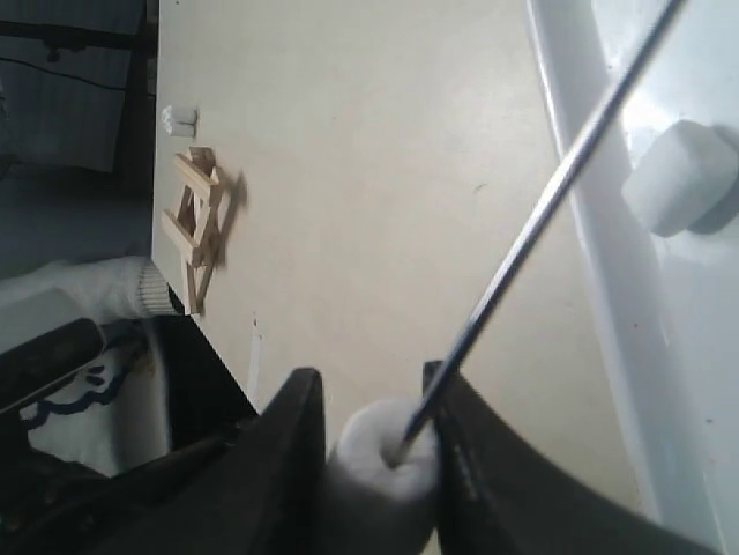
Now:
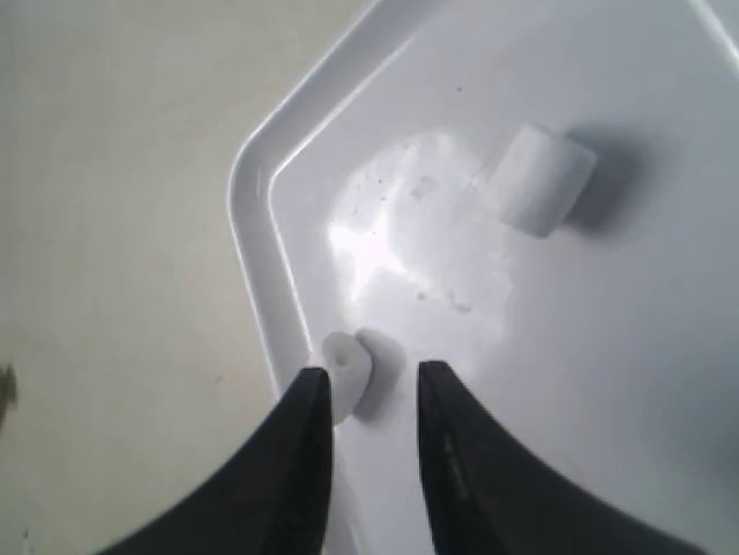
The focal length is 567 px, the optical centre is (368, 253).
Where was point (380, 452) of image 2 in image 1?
[721, 276]
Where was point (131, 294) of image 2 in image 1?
[373, 97]
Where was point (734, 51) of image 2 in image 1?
out of view
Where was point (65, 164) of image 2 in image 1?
out of view
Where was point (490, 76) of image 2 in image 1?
out of view
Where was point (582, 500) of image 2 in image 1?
on the gripper
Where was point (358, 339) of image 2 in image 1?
[710, 134]
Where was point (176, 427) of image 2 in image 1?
[418, 236]
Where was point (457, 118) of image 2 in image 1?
out of view
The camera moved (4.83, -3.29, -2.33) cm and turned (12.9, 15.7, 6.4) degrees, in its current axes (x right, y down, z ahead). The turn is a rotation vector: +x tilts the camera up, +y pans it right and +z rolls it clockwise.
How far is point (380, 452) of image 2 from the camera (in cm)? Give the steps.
Same point in image 1: (721, 276)
Lens distortion: small
Without the rotation = (721, 276) rotated by (-12.9, -15.7, -6.4) degrees = (546, 369)
Disparity in x = 546 − 380 = 166 px
Pixels from centre = 546 − 368 = 178 px
Depth = (focal length × move right − pixels from centre × move ahead) ÷ disparity = (567 × 4.83 − 178 × (-2.33)) ÷ 166 = (2738.61 − (-414.74)) ÷ 166 = 3153.35 ÷ 166 = 19.0 cm
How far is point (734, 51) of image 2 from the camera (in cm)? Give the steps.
Same point in image 1: out of view, so can't triangulate
Estimated depth ≈ 12.9 cm
